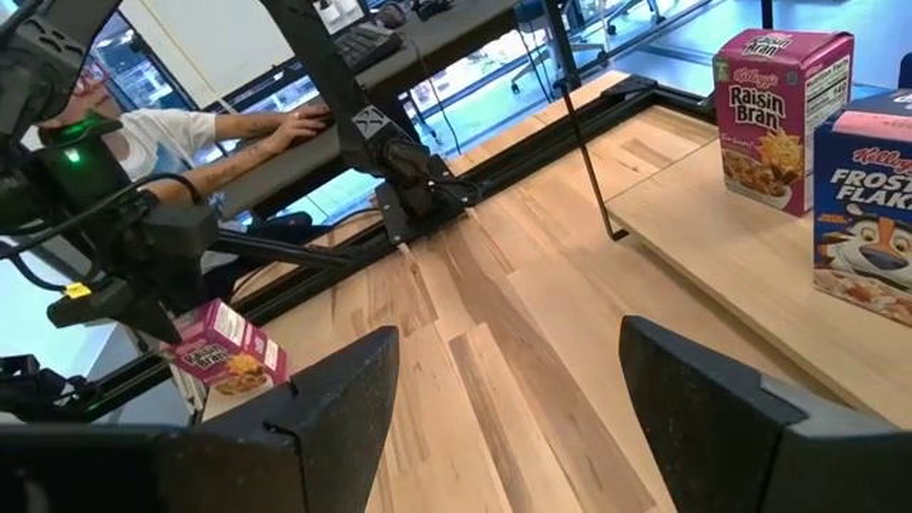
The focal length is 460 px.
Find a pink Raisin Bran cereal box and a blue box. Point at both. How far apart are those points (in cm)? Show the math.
Pink Raisin Bran cereal box: pixel (784, 70), depth: about 29.7 cm
Blue box: pixel (862, 140), depth: about 22.0 cm
Difference in the image plane: about 6.7 cm
Depth difference = 29.7 - 22.0 = 7.7 cm
Straight-line distance = sqrt(difference in the image plane^2 + depth difference^2) = sqrt(6.7^2 + 7.7^2) = 10.2 cm
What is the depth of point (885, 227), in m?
0.24
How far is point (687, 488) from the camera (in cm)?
7.8
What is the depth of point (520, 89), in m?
3.24
